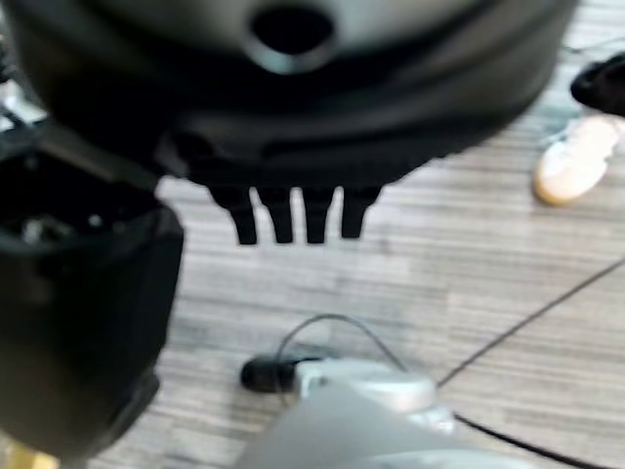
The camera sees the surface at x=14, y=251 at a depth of 6.2 cm.
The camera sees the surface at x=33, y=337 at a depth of 6.7 cm.
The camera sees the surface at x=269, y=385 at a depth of 50.4 cm.
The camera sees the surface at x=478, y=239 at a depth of 55.8 cm.
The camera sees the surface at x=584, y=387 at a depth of 47.3 cm.
